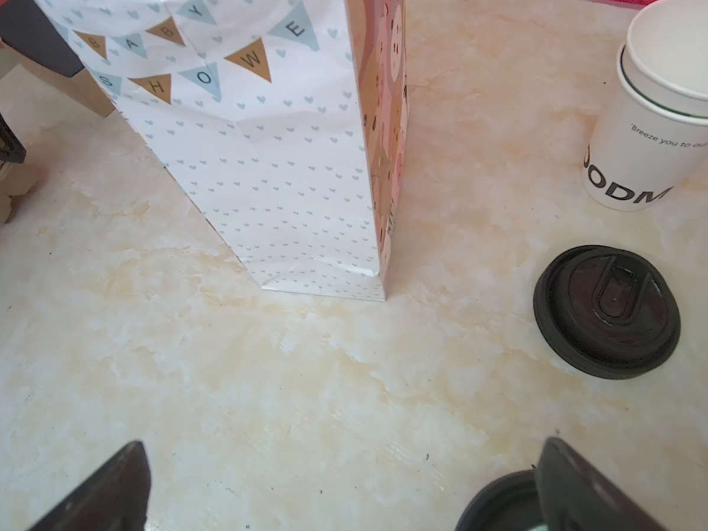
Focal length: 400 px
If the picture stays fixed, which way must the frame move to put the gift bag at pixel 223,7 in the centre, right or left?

left

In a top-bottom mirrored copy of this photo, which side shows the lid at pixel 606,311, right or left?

right

